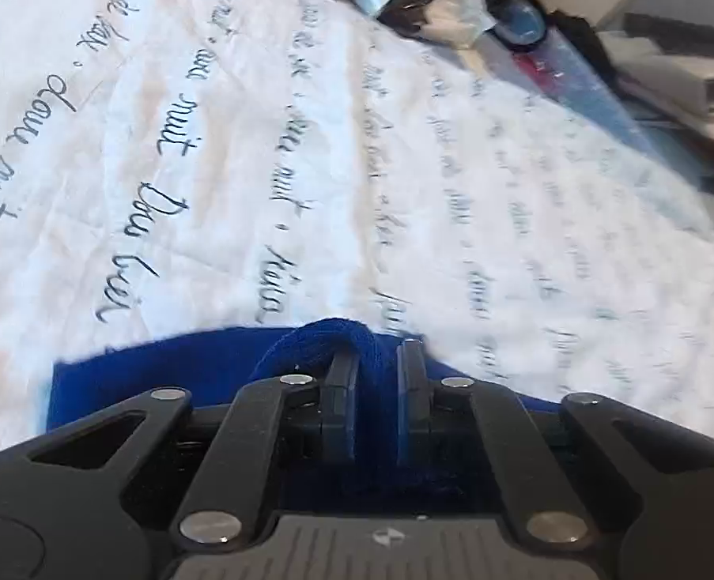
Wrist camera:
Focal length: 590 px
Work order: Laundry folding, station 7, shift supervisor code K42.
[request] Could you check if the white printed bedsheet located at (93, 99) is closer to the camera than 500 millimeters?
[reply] Yes
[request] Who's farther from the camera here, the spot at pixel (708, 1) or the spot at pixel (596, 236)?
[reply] spot at pixel (708, 1)
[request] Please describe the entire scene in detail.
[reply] A black two-jawed gripper extends from the bottom of the view, with a piece of deep blue fabric at its jaws. Beneath and beyond it lies a wrinkled white cloth covered with rows of dark cursive lettering. Several blurred, assorted items are visible towards the upper right.
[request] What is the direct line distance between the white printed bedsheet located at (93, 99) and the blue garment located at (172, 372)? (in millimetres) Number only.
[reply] 143
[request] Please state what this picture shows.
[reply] The picture shows a black gripper with blue fabric at its jaws, above a white cloth printed with cursive writing.
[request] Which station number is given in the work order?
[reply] Station 7.
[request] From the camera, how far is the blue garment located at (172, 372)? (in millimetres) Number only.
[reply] 198
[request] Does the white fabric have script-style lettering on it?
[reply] Yes, the white fabric bears lines of dark, cursive-style lettering.
